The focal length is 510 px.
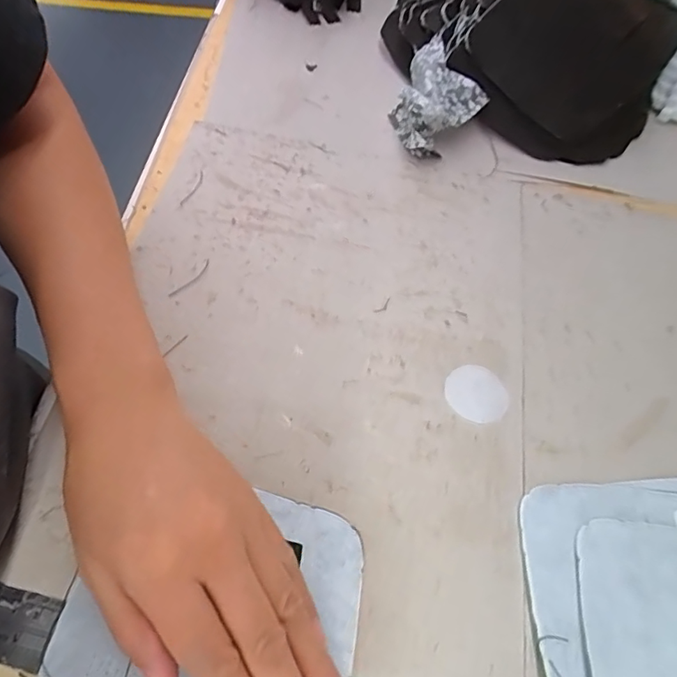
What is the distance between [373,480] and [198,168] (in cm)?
27.2

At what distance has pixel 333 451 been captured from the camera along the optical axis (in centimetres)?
28.8

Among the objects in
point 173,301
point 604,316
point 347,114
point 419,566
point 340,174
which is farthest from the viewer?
point 347,114

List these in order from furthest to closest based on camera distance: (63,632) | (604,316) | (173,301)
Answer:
(604,316) → (173,301) → (63,632)

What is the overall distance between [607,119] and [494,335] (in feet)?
0.791

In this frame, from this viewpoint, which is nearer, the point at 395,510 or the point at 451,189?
the point at 395,510

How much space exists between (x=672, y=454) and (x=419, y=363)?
0.153 m

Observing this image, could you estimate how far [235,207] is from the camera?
0.375 m

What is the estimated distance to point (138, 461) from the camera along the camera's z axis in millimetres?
204

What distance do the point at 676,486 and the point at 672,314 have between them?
12.8cm

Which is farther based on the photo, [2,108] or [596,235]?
[596,235]

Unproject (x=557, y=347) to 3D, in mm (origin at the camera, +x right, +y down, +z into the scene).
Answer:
(144, 6, 346)

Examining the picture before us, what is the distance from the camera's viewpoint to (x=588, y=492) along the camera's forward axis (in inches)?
11.29

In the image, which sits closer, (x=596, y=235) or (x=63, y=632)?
(x=63, y=632)

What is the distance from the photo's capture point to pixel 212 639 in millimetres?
184

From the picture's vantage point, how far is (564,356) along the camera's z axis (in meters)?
0.345

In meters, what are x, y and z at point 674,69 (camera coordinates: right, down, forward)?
(0.290, -0.234, 0.460)

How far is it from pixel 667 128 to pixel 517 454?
367 mm

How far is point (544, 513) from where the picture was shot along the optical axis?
0.920 ft

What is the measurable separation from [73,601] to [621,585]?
264 mm

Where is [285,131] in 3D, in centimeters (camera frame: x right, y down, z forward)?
(-4.5, -17.3, 42.0)

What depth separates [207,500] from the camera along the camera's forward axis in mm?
205

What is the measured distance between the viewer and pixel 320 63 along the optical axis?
0.486 m
